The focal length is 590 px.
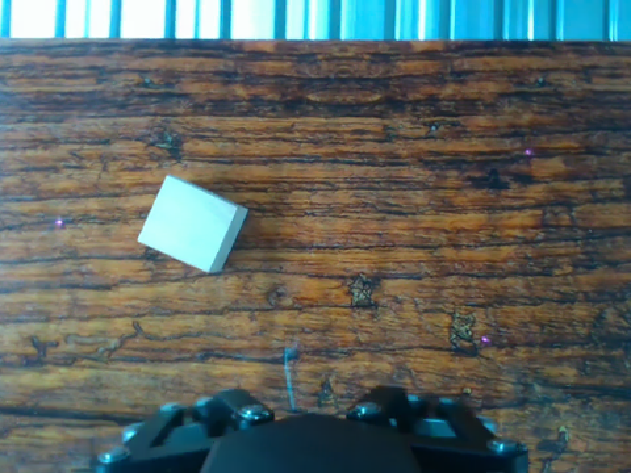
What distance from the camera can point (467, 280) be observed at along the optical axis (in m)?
0.426

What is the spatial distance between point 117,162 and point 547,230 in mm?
314

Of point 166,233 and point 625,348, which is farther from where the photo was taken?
point 625,348

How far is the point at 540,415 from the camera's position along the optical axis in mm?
424

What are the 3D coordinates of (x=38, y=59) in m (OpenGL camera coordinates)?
(-0.200, 0.128, -0.433)

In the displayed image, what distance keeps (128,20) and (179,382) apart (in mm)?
265

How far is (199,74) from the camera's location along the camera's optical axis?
1.418 feet

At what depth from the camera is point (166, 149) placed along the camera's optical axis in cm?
43.1

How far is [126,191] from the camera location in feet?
1.411

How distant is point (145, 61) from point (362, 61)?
158mm

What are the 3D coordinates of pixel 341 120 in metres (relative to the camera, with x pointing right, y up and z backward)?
(0.019, 0.085, -0.430)

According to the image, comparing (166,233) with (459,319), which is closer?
(166,233)

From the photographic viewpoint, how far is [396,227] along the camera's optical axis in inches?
16.84

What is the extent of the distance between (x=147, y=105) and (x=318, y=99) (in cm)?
12.4

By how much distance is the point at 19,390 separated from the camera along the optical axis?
1.399 feet

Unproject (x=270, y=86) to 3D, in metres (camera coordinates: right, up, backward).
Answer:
(-0.033, 0.110, -0.432)

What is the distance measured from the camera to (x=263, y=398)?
1.396ft

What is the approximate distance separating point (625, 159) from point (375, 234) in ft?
0.617

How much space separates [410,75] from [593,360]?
24.3cm

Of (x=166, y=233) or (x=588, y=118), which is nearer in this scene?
(x=166, y=233)

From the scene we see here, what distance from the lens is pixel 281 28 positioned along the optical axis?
433 millimetres
